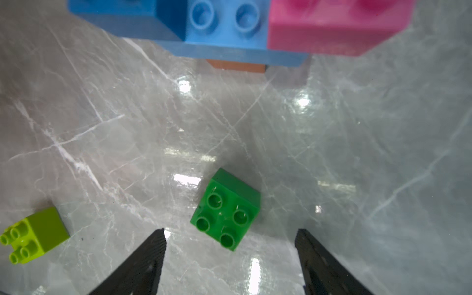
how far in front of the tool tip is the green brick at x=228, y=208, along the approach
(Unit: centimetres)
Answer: Approx. 0.7 centimetres
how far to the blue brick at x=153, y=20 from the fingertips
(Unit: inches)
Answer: Approx. 4.0 inches
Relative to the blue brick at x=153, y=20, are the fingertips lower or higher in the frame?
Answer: Lower
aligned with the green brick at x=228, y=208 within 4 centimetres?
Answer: Yes
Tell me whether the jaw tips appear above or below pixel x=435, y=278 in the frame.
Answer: Above
